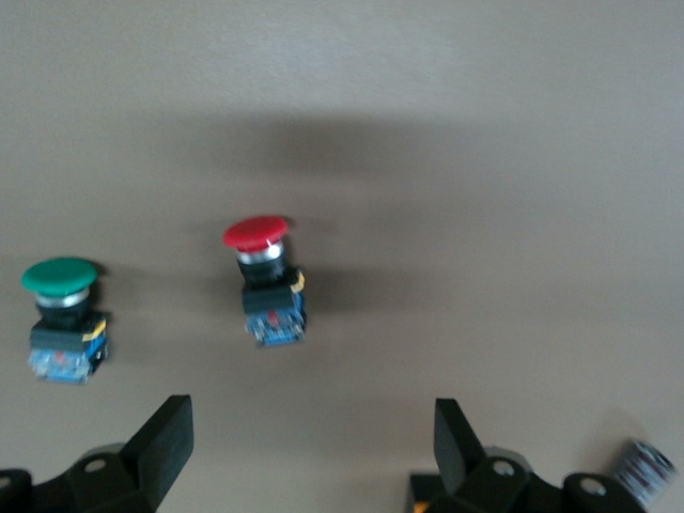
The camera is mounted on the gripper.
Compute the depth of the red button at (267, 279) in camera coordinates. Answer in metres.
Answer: The estimated depth of the red button at (267, 279) from the camera is 0.251 metres.
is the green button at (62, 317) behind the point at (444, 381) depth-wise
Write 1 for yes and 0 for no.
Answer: 0
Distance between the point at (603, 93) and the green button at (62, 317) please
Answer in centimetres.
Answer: The real-world distance between the point at (603, 93) and the green button at (62, 317) is approximately 35.0 centimetres.
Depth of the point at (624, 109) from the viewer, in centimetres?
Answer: The point at (624, 109) appears at a camera distance of 24.4 centimetres.
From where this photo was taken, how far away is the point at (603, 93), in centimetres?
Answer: The camera sees the point at (603, 93) at a depth of 24.0 centimetres.
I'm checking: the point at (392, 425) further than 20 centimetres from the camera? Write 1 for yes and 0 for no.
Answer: 1
